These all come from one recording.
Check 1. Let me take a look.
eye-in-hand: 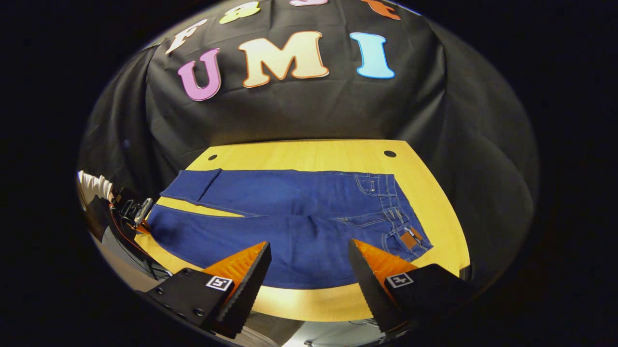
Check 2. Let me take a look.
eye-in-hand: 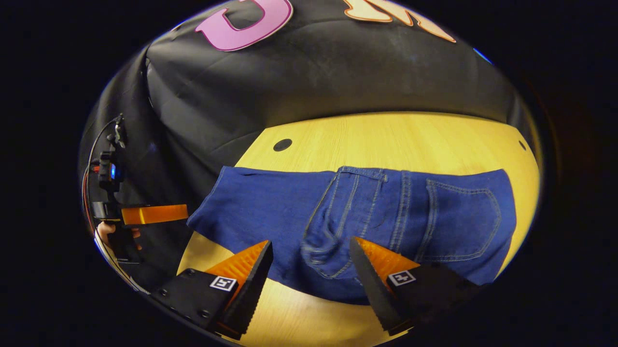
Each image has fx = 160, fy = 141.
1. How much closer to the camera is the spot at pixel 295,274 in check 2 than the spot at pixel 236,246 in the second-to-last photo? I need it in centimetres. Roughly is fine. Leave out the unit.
14
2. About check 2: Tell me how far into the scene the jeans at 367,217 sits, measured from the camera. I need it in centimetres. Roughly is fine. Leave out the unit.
19
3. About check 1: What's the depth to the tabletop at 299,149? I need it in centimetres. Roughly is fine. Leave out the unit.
67
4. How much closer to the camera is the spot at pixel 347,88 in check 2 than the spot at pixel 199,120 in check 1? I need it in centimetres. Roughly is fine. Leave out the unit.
25
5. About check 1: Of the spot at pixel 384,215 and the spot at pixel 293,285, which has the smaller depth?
spot at pixel 293,285
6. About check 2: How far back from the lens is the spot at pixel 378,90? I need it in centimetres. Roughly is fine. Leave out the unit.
34
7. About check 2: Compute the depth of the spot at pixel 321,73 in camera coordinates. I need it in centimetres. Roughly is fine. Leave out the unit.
33
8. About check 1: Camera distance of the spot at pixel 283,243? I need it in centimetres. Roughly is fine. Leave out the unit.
31
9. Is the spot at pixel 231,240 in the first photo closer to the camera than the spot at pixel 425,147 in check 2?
No
